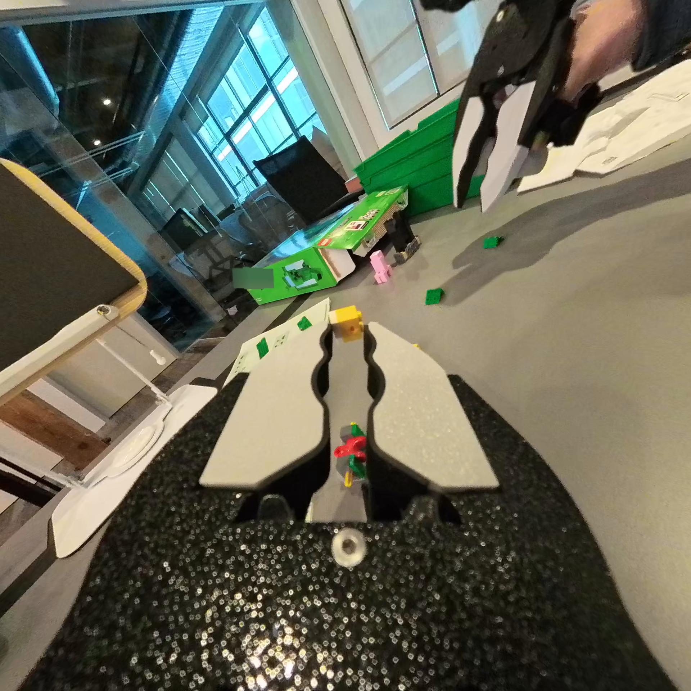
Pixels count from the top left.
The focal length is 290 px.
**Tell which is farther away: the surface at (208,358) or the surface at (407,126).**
the surface at (407,126)

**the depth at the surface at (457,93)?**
roughly 328 cm

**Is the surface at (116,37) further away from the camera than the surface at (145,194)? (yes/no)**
no

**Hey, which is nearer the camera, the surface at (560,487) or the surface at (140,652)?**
the surface at (140,652)

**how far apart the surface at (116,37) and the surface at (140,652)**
roughly 531 cm

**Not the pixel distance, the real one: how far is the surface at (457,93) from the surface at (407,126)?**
roughly 67 cm

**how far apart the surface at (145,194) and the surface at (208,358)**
roughly 595 cm

